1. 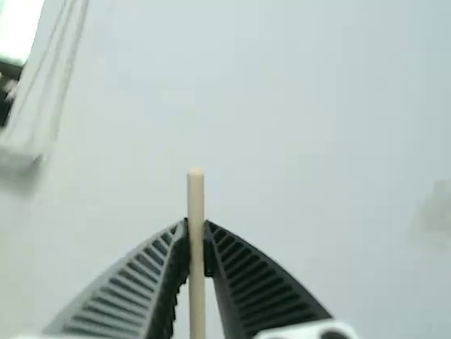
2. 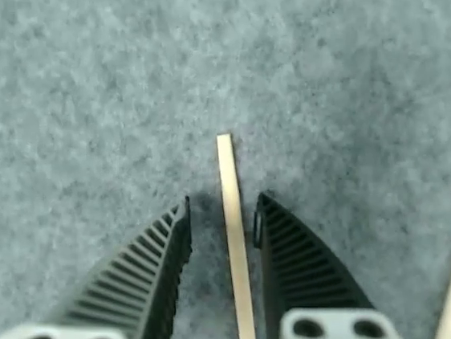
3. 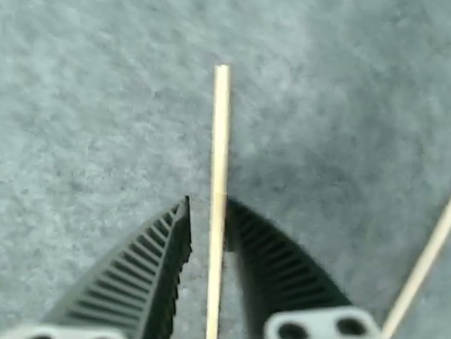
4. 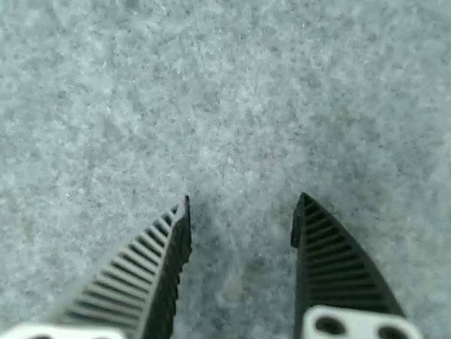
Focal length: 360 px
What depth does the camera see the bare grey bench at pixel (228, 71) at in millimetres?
about 132 mm
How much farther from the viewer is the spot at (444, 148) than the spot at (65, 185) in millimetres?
about 20 mm
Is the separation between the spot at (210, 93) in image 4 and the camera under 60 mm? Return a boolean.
false
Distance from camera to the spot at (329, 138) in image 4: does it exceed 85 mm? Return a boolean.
true
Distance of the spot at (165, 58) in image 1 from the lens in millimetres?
about 483 mm
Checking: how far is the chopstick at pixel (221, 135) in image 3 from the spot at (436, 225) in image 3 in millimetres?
about 115 mm
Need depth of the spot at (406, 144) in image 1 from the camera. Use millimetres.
about 451 mm
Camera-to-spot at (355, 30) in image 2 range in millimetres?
about 124 mm
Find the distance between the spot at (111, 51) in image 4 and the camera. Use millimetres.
about 126 mm
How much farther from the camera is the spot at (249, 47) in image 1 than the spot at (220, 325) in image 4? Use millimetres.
333 mm
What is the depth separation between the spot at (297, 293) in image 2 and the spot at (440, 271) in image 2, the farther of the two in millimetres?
about 54 mm
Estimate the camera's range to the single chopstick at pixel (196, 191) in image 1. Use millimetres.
about 130 mm
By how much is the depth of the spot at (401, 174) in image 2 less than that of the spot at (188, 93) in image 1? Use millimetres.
352 mm
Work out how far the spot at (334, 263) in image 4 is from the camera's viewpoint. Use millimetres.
about 96 mm
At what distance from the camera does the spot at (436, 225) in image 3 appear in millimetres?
about 178 mm
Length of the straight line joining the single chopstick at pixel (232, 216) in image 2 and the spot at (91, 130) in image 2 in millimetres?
about 54 mm
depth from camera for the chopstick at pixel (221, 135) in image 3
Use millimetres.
about 155 mm
